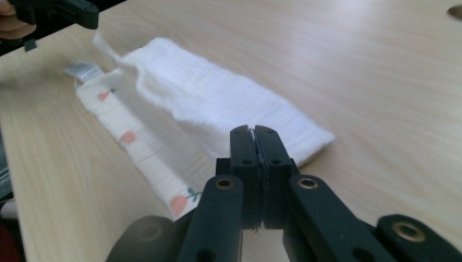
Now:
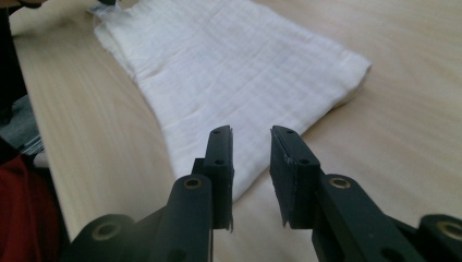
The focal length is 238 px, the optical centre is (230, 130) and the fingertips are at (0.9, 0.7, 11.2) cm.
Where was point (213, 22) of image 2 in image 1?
[200, 85]
